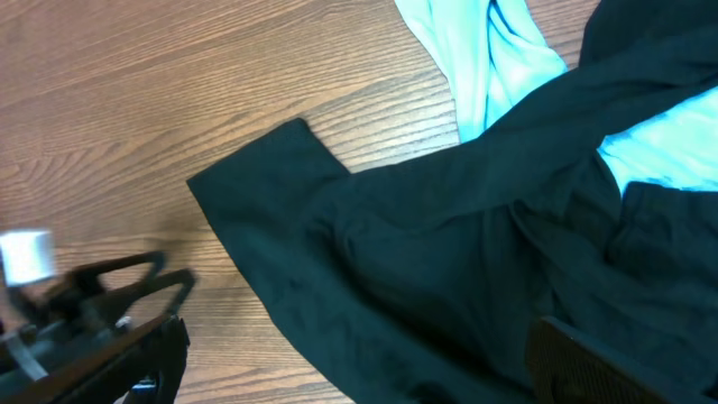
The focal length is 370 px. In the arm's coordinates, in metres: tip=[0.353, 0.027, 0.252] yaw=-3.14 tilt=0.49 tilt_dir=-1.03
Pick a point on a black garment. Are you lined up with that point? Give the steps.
Black garment: at (407, 258)
Spot straight below the gripper: (429, 235)
Offset right in the image ≈ -0.020 m
Offset up in the image ≈ -0.023 m
Image right, in the arm's axes = (cos(yaw), sin(yaw)) = (cos(-3.14), sin(-3.14)) = (-1.000, -0.002)
Image up, in the arm's axes = (-sin(yaw), cos(yaw)) = (0.002, -1.000)
Move = offset right × image right + offset up × image up = -0.020 × (-1.000, -0.002) + (-0.023) × (0.002, -1.000) = (0.020, 0.023) m
Goal = tip + move = (0.353, 0.027) + (0.020, 0.023) = (0.373, 0.050) m
Length of the move = √(0.020² + 0.023²) = 0.030 m
Lined up (within 0.02 m)? 0.030 ≥ 0.02, so no
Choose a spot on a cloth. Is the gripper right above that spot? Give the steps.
Cloth: at (479, 35)
Spot straight below the gripper: (429, 235)
Offset right in the image ≈ 0.043 m
Offset up in the image ≈ 0.184 m
Image right, in the arm's axes = (cos(yaw), sin(yaw)) = (cos(-3.14), sin(-3.14)) = (-1.000, -0.002)
Image up, in the arm's axes = (-sin(yaw), cos(yaw)) = (0.002, -1.000)
Move = offset right × image right + offset up × image up = 0.043 × (-1.000, -0.002) + 0.184 × (0.002, -1.000) = (-0.043, -0.184) m
Goal = tip + move = (0.353, 0.027) + (-0.043, -0.184) = (0.310, -0.157) m
Length of the move = √((-0.043)² + (-0.184)²) = 0.189 m
Lined up (within 0.02 m)? 0.189 ≥ 0.02, so no
